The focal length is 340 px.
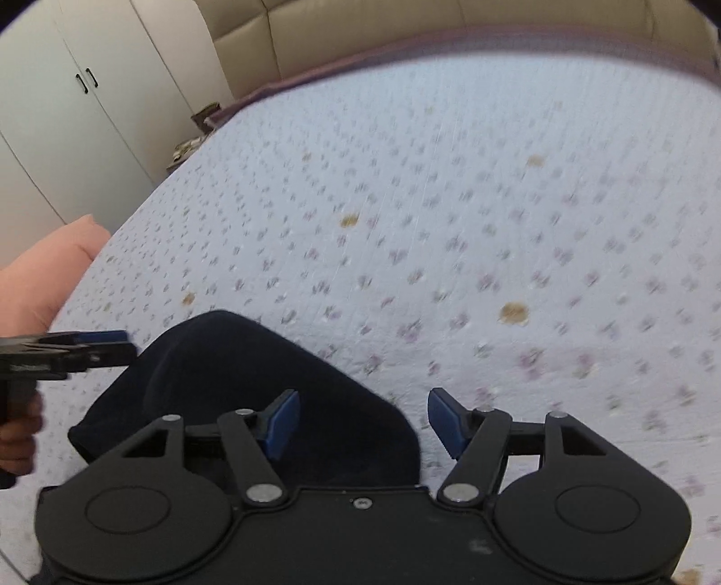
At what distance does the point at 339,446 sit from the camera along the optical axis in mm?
162

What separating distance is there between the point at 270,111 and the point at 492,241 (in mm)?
865

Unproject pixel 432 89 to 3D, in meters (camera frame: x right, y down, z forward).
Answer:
(0.138, -0.457, 0.557)

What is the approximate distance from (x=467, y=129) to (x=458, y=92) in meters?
0.188

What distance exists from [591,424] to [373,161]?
401 millimetres

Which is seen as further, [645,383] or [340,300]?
[340,300]

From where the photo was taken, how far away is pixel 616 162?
0.943 feet

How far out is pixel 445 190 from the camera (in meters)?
0.336

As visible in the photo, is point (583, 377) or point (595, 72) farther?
point (595, 72)

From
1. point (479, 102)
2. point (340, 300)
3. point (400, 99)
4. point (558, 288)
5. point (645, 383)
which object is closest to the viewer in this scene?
point (645, 383)

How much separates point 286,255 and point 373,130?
29.2 cm

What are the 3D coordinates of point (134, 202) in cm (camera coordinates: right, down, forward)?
(-104.0, -50.6, 118.2)

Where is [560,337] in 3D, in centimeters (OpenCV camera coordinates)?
(13.7, 1.6, 20.5)

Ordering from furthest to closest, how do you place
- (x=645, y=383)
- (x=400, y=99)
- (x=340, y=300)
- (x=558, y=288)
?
(x=400, y=99) > (x=340, y=300) > (x=558, y=288) > (x=645, y=383)

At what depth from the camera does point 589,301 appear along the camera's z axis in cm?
21.1

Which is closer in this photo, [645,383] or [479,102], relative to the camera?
[645,383]

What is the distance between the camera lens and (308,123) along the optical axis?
629mm

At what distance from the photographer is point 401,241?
1.014 ft

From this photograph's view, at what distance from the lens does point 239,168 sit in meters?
0.585

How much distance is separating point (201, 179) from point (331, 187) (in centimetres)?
41.5

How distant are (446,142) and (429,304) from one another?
27.4cm

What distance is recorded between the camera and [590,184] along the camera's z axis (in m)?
0.279

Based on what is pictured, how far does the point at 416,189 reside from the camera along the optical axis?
0.353m
